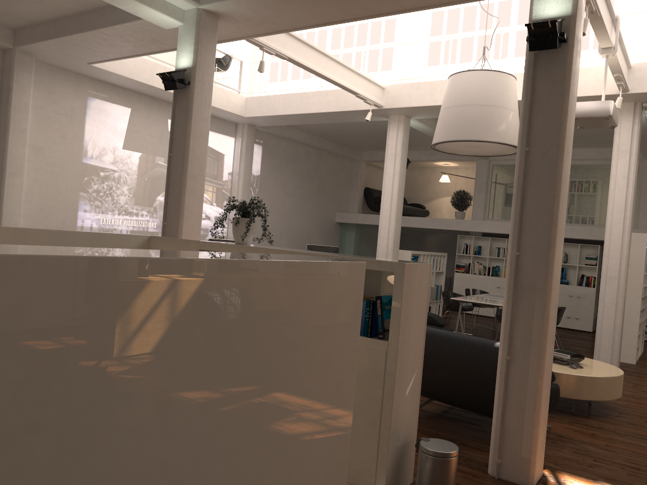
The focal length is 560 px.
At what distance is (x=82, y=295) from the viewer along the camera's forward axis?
6.89 ft

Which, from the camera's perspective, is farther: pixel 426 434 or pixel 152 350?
pixel 426 434

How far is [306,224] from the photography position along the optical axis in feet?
61.7

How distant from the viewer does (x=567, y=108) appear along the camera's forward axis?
16.2 feet

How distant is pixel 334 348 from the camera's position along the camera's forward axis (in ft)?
11.9

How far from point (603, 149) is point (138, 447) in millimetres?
16896

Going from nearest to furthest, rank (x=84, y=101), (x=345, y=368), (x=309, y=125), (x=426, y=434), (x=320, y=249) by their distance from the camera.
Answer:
(x=345, y=368)
(x=426, y=434)
(x=84, y=101)
(x=320, y=249)
(x=309, y=125)

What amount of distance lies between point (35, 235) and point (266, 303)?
3073mm

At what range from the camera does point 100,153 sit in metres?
12.2

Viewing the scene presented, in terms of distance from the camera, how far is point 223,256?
299cm

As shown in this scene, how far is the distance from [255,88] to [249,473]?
12.7 meters

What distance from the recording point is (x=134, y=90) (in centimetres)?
1270

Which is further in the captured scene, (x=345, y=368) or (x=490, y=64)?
(x=490, y=64)

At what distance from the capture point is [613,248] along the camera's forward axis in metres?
10.3

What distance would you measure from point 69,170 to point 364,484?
31.8 ft

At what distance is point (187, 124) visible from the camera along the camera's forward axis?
24.9ft

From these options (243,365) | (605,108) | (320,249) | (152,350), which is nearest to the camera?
(152,350)

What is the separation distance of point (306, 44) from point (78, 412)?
880 cm

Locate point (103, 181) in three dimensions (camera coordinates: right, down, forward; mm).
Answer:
(-4824, -1340, 12310)

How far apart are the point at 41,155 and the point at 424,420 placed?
8993mm

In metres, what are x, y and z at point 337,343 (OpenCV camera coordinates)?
(0.09, 0.66, 3.66)

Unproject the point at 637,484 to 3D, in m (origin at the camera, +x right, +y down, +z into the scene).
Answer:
(2.96, 2.27, 5.27)

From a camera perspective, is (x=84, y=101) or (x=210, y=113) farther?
(x=84, y=101)
